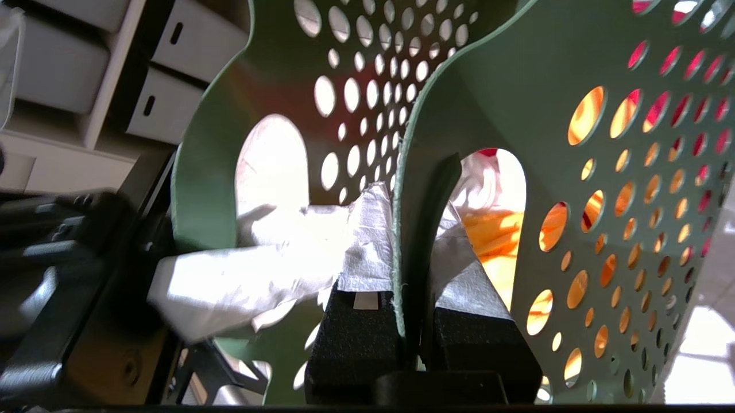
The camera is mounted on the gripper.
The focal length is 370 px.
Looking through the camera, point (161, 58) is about 135 centimeters away.
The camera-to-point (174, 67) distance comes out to 140 centimeters.
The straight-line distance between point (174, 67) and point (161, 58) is 5 centimeters.
